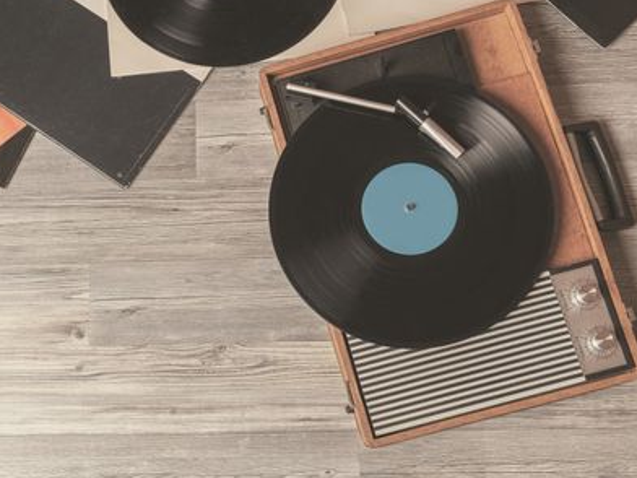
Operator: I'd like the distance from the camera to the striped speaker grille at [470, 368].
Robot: 139cm
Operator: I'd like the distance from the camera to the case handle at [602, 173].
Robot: 148cm
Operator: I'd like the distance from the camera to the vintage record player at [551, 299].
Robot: 139cm
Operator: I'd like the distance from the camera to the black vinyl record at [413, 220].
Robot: 138cm
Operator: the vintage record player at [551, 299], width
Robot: 32cm
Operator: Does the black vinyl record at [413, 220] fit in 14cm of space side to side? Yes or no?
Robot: no
